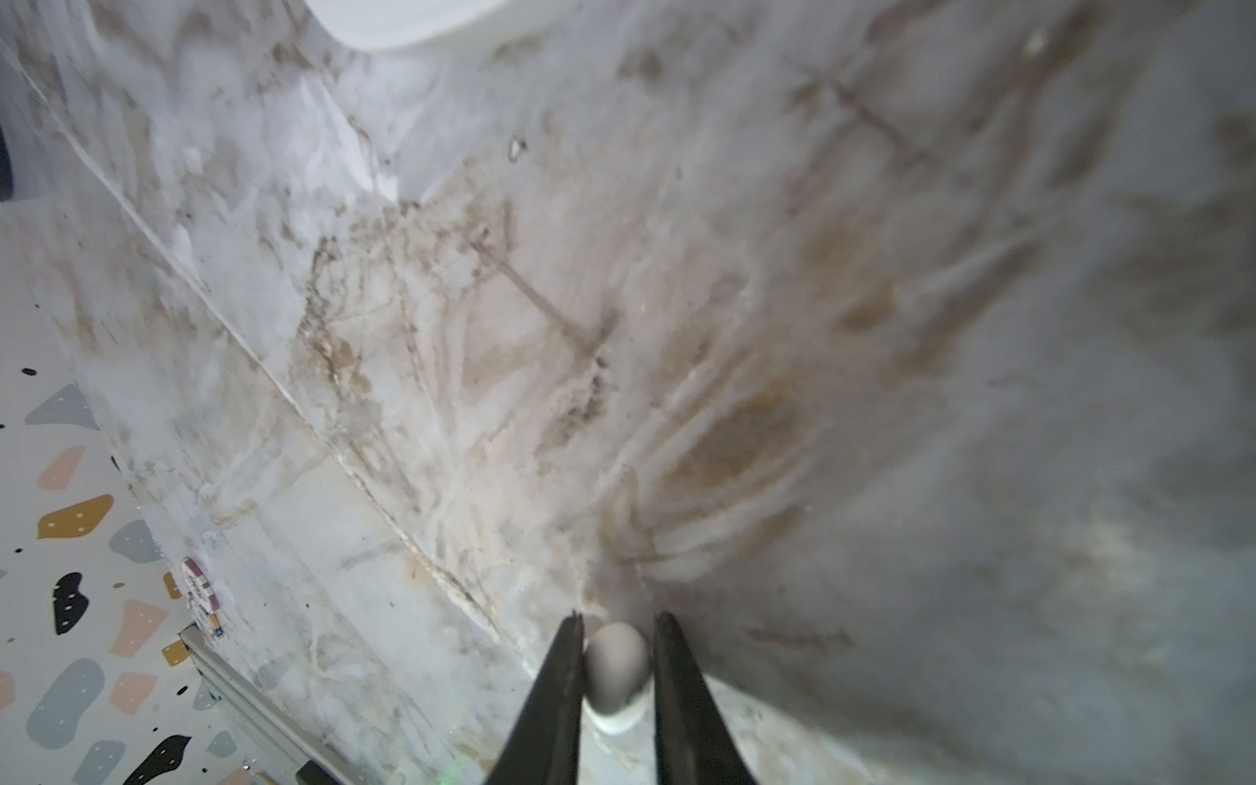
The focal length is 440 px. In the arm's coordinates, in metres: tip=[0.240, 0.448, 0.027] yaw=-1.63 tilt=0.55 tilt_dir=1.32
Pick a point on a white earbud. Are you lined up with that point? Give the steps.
White earbud: pixel (616, 670)
Where the gripper would land: (621, 640)
Offset right in the picture: about 0.002 m
Offset up in the picture: about -0.003 m
Picture right, in the arm's axes = (cos(yaw), sin(yaw)) = (cos(-1.63), sin(-1.63)) = (-0.059, -0.998)
Picture up, in the arm's axes = (-sin(yaw), cos(yaw)) = (0.998, -0.059)
Move = offset right * picture right + offset up * picture up = 0.002 * (-0.059, -0.998) + (-0.003) * (0.998, -0.059) = (-0.003, -0.002) m
Goal = tip + move = (0.240, 0.448) + (-0.003, -0.002) = (0.237, 0.446) m
Distance to move = sqrt((-0.003)^2 + (-0.002)^2) = 0.004 m
Lined up (within 0.02 m)? 0.004 < 0.02, so yes
